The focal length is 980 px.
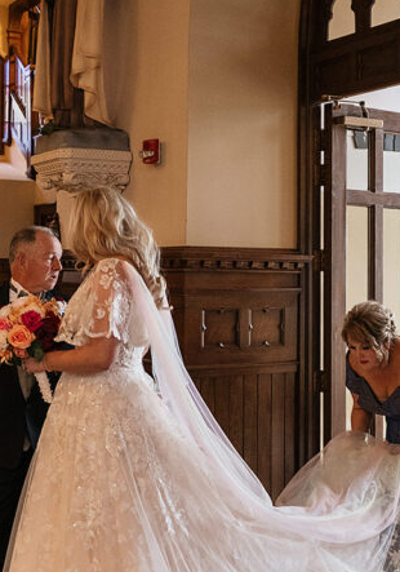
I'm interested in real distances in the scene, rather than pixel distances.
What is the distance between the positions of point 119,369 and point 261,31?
8.94 ft

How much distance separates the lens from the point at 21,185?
447 inches

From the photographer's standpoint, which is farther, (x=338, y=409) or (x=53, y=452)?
(x=338, y=409)

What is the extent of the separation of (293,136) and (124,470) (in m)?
2.84

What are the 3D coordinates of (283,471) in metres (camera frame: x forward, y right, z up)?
(5.66, 0.47, -1.06)

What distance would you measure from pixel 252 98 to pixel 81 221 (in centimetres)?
230

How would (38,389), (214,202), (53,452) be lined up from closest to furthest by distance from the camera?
1. (53,452)
2. (38,389)
3. (214,202)

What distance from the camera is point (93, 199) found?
11.3 ft

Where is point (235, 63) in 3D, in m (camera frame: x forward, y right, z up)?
(5.42, 0.20, 1.25)

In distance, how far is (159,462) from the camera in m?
3.46

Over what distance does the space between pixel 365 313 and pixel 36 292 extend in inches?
54.1

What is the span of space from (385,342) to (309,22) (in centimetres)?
228

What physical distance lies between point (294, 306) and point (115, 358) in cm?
240

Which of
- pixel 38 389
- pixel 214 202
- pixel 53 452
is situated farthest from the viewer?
pixel 214 202

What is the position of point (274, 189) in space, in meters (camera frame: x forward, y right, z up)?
(5.60, 0.43, 0.56)

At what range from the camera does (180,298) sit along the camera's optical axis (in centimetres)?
535

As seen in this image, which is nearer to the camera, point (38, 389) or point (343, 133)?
point (38, 389)

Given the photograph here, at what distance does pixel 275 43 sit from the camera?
5551mm

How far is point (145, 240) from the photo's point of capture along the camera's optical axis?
11.5ft

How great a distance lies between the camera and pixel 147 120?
572 cm

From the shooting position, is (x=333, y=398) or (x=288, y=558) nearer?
(x=288, y=558)

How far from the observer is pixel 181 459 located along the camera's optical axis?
3.49 metres

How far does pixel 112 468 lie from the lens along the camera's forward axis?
3345 millimetres
